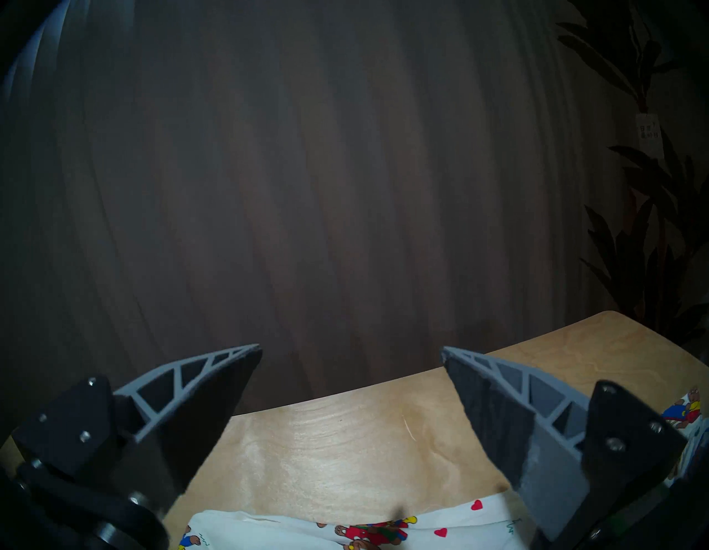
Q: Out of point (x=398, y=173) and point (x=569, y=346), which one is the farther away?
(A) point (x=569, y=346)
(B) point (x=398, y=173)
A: (B) point (x=398, y=173)
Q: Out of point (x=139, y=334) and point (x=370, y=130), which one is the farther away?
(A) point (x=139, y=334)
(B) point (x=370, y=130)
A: (A) point (x=139, y=334)
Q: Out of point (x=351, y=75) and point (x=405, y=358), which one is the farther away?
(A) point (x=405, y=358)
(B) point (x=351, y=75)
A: (A) point (x=405, y=358)
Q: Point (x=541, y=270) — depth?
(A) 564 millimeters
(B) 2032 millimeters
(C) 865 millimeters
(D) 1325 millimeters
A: (C) 865 millimeters
